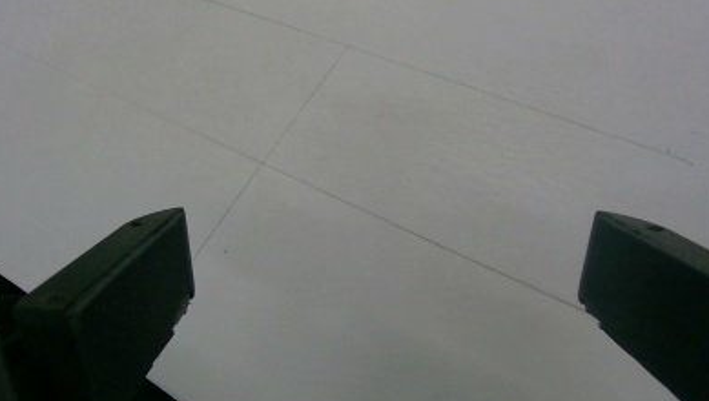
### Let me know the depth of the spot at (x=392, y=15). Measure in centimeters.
25

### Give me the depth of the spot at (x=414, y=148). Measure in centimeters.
21

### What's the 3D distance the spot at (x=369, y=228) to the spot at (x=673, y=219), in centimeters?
14

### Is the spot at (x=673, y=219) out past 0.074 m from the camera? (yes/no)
yes

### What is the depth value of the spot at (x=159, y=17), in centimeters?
26

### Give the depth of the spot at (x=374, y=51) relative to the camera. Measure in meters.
0.24

